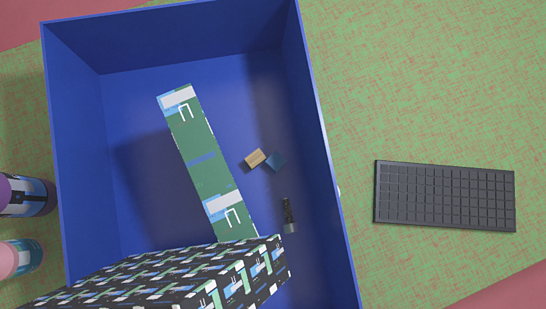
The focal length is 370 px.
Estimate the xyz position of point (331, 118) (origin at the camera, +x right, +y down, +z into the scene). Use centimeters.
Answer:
(12.5, -7.7, 80.3)

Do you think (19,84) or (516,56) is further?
(516,56)

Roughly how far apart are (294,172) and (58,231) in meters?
0.482

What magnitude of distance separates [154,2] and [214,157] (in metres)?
0.463

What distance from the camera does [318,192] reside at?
2.259 feet

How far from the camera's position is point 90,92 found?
0.717 m

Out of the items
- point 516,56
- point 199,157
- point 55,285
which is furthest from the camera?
point 516,56

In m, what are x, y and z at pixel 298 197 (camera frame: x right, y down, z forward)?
(0.052, 0.090, 0.770)

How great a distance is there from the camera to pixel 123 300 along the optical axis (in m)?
0.379

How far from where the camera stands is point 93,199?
0.644 metres

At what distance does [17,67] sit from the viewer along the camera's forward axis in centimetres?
77.9

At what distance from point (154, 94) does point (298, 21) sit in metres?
0.354

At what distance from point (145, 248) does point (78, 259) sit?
191 millimetres

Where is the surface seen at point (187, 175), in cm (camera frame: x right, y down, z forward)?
(-17.6, 4.3, 76.3)

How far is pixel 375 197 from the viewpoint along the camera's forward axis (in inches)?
30.29

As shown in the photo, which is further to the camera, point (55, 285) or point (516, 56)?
point (516, 56)

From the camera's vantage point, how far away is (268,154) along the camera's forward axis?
780 millimetres

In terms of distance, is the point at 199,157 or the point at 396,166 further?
the point at 396,166

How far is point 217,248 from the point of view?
0.501 m

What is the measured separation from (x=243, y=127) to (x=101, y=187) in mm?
296

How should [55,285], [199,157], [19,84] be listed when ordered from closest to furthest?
[199,157] → [55,285] → [19,84]

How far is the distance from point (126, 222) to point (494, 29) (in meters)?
0.912

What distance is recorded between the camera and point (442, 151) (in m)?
0.807
